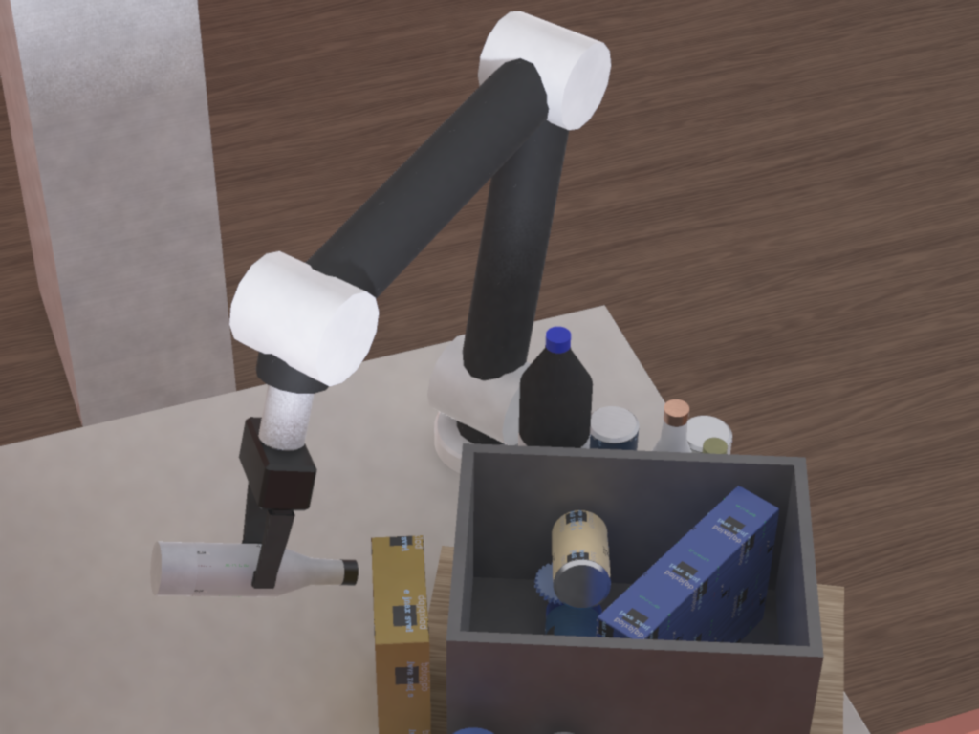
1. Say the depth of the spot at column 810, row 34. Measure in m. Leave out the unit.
4.57
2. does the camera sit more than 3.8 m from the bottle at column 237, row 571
No
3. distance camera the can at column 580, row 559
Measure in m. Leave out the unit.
2.36
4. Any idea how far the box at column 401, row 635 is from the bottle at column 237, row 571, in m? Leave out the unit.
0.21
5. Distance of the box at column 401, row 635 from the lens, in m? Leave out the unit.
2.22
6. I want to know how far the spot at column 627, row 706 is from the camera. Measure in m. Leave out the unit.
2.26
